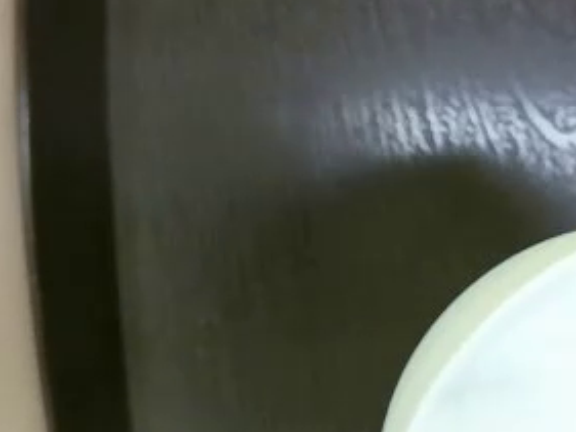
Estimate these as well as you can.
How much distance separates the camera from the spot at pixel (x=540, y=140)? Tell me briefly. Roughly 21.8 centimetres from the viewpoint.
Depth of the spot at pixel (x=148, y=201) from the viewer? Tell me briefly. Roughly 20.7 centimetres.
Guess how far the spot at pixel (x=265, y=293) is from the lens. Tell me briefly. Somewhere near 21.7 centimetres.
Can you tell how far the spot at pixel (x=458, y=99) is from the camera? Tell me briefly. Estimated at 21.2 centimetres.
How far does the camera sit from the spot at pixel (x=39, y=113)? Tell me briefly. Around 19.9 centimetres.
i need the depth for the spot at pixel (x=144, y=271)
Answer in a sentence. It's roughly 21.1 centimetres from the lens.
